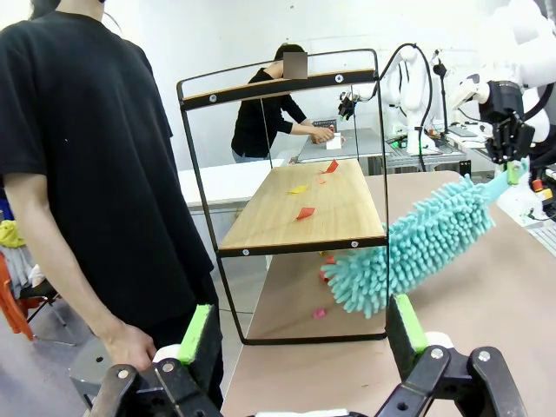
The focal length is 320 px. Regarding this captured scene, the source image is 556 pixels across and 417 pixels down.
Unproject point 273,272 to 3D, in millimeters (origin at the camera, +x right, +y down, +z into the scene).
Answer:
(-12, 115, 607)

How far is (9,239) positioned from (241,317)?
1576 millimetres

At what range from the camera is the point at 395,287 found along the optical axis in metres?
0.405

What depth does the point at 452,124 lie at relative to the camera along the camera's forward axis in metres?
2.558

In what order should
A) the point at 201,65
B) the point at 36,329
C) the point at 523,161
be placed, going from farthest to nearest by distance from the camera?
1. the point at 201,65
2. the point at 36,329
3. the point at 523,161

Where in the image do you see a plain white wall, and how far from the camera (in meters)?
[201,36], 2.692 meters

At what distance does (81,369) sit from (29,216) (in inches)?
34.02

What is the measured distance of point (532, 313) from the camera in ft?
1.155

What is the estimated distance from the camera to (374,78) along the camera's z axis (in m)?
0.275

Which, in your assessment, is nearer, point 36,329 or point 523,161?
point 523,161

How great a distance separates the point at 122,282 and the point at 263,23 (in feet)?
11.296

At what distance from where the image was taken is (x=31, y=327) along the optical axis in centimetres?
172.4

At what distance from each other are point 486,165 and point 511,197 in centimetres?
318.4

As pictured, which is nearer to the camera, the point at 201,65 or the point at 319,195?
the point at 319,195

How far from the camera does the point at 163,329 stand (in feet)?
1.795

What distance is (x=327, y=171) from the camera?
0.615 meters

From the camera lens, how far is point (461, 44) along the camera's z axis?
280.6cm

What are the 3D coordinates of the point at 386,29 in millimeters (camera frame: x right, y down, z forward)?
(1177, -2032, 2917)
